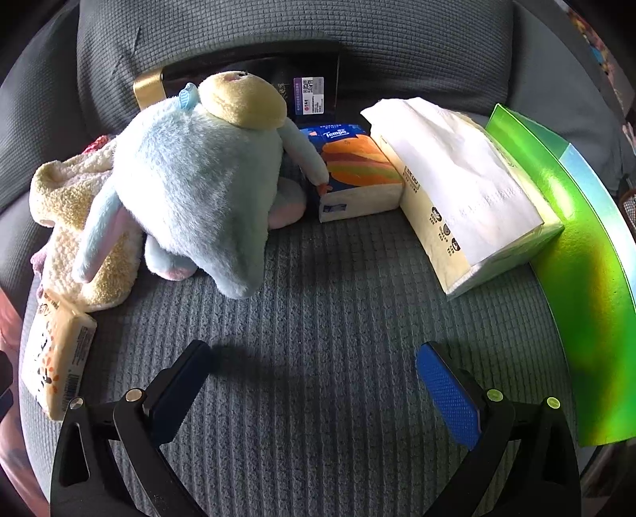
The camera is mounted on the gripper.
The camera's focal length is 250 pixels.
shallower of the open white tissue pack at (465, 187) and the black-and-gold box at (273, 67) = the open white tissue pack
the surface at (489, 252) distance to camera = 0.081m
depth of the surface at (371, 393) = 0.101m
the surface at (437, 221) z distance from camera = 0.110m
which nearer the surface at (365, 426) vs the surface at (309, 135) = the surface at (365, 426)
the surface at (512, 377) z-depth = 0.099m
